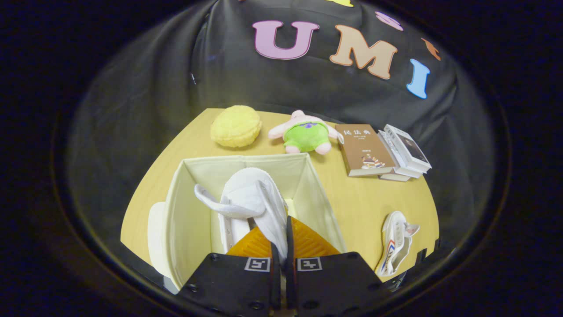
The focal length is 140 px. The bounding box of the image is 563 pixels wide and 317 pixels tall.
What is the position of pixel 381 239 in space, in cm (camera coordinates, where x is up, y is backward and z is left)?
(-23.9, -27.7, -26.7)

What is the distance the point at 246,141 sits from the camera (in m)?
0.426

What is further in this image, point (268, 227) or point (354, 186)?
point (354, 186)

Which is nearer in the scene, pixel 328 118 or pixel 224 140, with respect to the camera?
pixel 224 140

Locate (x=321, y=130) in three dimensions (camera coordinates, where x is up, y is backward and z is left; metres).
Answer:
(0.113, -0.396, -0.105)

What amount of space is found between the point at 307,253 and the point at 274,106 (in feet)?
2.840

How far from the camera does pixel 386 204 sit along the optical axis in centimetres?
36.5

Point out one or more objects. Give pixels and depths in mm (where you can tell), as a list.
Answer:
- cream fabric storage box (184,207): 178 mm
- yellow plush (235,126): 400 mm
- white shoe (248,193)
- brown book (363,149): 451 mm

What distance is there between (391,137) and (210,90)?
1.052 metres

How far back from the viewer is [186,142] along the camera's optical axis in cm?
47.9

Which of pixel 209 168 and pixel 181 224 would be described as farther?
pixel 209 168

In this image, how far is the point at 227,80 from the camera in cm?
65.8

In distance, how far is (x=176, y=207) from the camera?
15.3 centimetres

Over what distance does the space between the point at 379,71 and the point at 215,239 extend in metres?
1.023

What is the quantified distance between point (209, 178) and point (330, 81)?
762 mm

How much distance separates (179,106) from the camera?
2.103 ft

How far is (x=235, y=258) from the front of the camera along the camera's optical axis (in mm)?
64

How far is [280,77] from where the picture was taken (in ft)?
2.100
